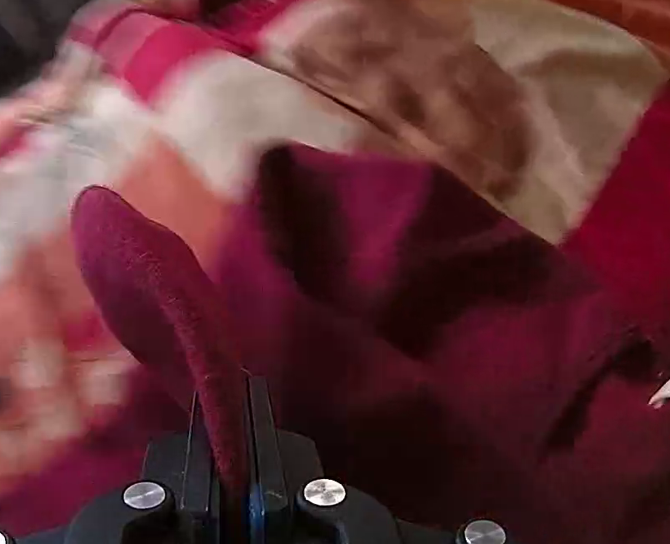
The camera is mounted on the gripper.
- more distant: the spot at pixel (364, 122) or the spot at pixel (397, 270): the spot at pixel (364, 122)
- the spot at pixel (385, 426) or the spot at pixel (239, 214) farther away: the spot at pixel (239, 214)
- lens-to-spot at pixel (72, 388) distance: 256 mm
- depth reading for the spot at pixel (262, 413): 102 mm
- d(the spot at pixel (385, 426), the spot at pixel (72, 388)): 189 mm
- straight-line distance the spot at pixel (262, 413) to the spot at pixel (364, 122): 208 mm
- the spot at pixel (373, 451) z distance from camera: 156 mm
